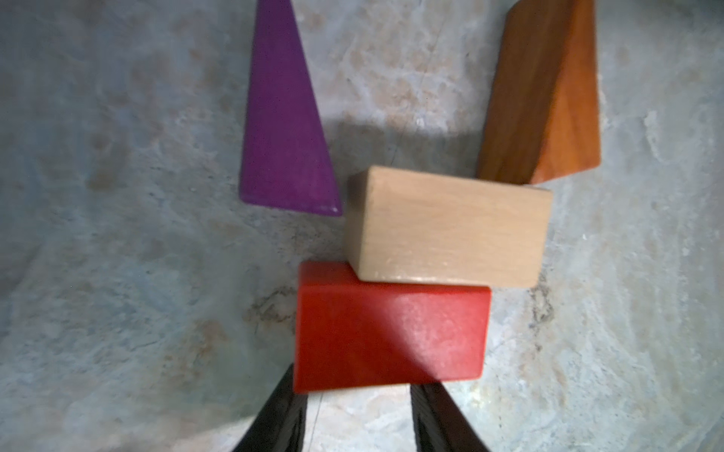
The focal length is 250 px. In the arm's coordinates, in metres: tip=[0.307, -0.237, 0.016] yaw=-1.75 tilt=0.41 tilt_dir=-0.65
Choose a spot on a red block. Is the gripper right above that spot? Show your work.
Red block: pixel (392, 332)
Where the gripper would land: (353, 360)
Gap right in the picture ≈ 0.007 m
Gap up in the picture ≈ 0.026 m
Picture right, in the arm's axes = (cos(yaw), sin(yaw)) = (cos(-1.75), sin(-1.75)) = (-0.178, -0.984)
Picture up, in the arm's axes = (-sin(yaw), cos(yaw)) = (0.984, -0.178)
Move = gap right × picture right + gap up × picture up = 0.007 × (-0.178, -0.984) + 0.026 × (0.984, -0.178) = (0.024, -0.012) m
New position = tip + move = (0.307, -0.237) + (0.024, -0.012) = (0.331, -0.249) m
Distance to move = √(0.024² + (-0.012)²) = 0.027 m
Lined up (within 0.02 m)? 0.027 ≥ 0.02, so no
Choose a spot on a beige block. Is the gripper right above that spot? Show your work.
Beige block: pixel (447, 231)
Where the gripper would land: (353, 360)
Gap right in the picture ≈ 0.022 m
Gap up in the picture ≈ 0.052 m
Picture right, in the arm's axes = (cos(yaw), sin(yaw)) = (cos(-1.75), sin(-1.75)) = (-0.178, -0.984)
Picture up, in the arm's axes = (-sin(yaw), cos(yaw)) = (0.984, -0.178)
Move = gap right × picture right + gap up × picture up = 0.022 × (-0.178, -0.984) + 0.052 × (0.984, -0.178) = (0.047, -0.031) m
New position = tip + move = (0.307, -0.237) + (0.047, -0.031) = (0.354, -0.268) m
Distance to move = √(0.047² + (-0.031)²) = 0.056 m
Lined up (within 0.02 m)? 0.056 ≥ 0.02, so no
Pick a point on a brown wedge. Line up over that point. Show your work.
Brown wedge: pixel (548, 98)
Where the gripper would land: (353, 360)
Gap right in the picture ≈ 0.054 m
Gap up in the picture ≈ 0.089 m
Picture right, in the arm's axes = (cos(yaw), sin(yaw)) = (cos(-1.75), sin(-1.75)) = (-0.178, -0.984)
Picture up, in the arm's axes = (-sin(yaw), cos(yaw)) = (0.984, -0.178)
Move = gap right × picture right + gap up × picture up = 0.054 × (-0.178, -0.984) + 0.089 × (0.984, -0.178) = (0.078, -0.069) m
New position = tip + move = (0.307, -0.237) + (0.078, -0.069) = (0.385, -0.306) m
Distance to move = √(0.078² + (-0.069)²) = 0.104 m
Lined up to begin with (within 0.02 m)? 0.104 ≥ 0.02, so no
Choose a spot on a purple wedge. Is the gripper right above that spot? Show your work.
Purple wedge: pixel (281, 137)
Where the gripper would land: (353, 360)
Gap right in the picture ≈ -0.023 m
Gap up in the picture ≈ 0.074 m
Picture right, in the arm's axes = (cos(yaw), sin(yaw)) = (cos(-1.75), sin(-1.75)) = (-0.178, -0.984)
Picture up, in the arm's axes = (-sin(yaw), cos(yaw)) = (0.984, -0.178)
Move = gap right × picture right + gap up × picture up = -0.023 × (-0.178, -0.984) + 0.074 × (0.984, -0.178) = (0.077, 0.009) m
New position = tip + move = (0.307, -0.237) + (0.077, 0.009) = (0.384, -0.228) m
Distance to move = √(0.077² + 0.009²) = 0.078 m
Lined up (within 0.02 m)? 0.078 ≥ 0.02, so no
